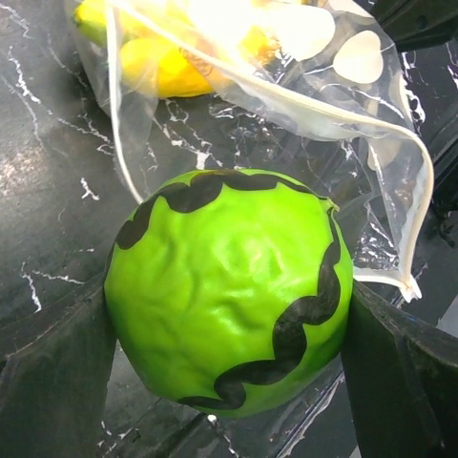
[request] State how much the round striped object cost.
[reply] The photo doesn't show what it cost, so I can't tell.
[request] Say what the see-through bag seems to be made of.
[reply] It seems to be made of clear, flexible plastic.
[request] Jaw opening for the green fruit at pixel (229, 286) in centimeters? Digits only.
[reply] 6.8
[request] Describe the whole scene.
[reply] A dented, round green object with wavy black stripes, resembling a toy watermelon, sits between two dark gripper fingers. Behind it, a clear bag with pale edging holds yellow items and whitish rounded pieces. Everything is over a dark surface with white marble-like veins.
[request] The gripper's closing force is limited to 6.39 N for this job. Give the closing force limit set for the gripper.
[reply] The closing force limit is 6.39 N.
